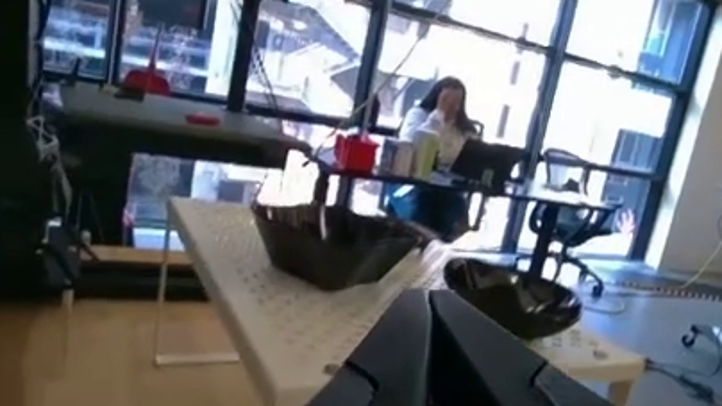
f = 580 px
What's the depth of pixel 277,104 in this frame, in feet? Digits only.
11.4
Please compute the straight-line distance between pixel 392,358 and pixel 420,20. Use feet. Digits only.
12.2
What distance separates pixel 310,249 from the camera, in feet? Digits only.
1.2
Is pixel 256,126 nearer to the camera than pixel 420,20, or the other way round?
pixel 256,126
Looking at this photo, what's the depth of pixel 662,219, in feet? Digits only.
14.4
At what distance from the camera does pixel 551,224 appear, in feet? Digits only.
11.2
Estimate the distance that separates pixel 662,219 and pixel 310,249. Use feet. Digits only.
15.4
